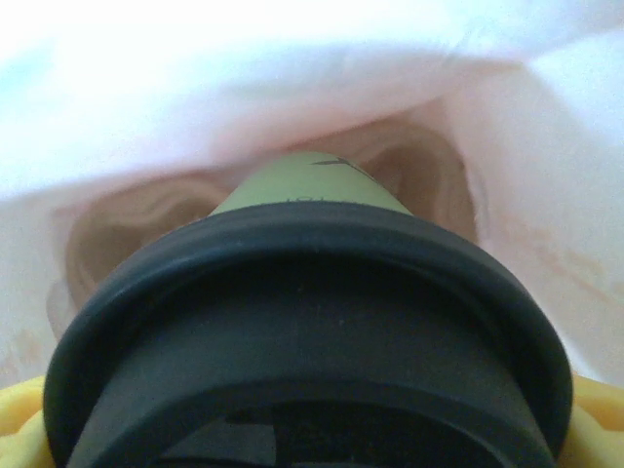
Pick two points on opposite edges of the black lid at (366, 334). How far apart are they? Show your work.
Physical size ≈ 7.5 cm
Endpoints: (65, 334), (555, 334)
Apparent size = 555 − 65 = 490 px
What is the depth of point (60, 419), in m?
0.062
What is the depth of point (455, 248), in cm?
5.6
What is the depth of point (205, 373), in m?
0.046
